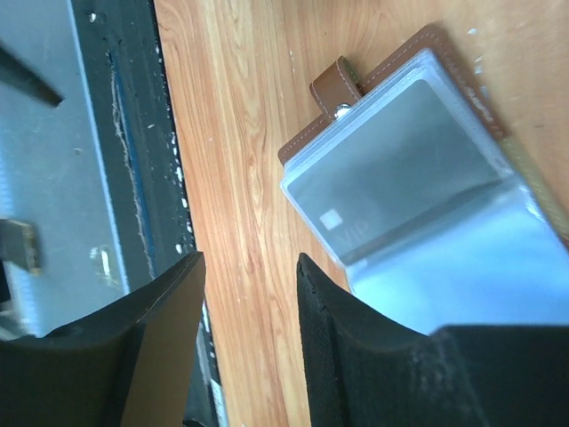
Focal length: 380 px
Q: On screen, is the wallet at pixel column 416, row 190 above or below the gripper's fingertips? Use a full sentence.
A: In the photo, the wallet at pixel column 416, row 190 is above the gripper's fingertips.
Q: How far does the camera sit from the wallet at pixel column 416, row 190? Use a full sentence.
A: The wallet at pixel column 416, row 190 appears at a camera distance of 170 millimetres.
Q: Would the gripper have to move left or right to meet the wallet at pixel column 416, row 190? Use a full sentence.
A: Compared with the jaws, the wallet at pixel column 416, row 190 is off to the right.
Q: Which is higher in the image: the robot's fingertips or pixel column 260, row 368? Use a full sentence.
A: In the image, the robot's fingertips appear higher than pixel column 260, row 368.
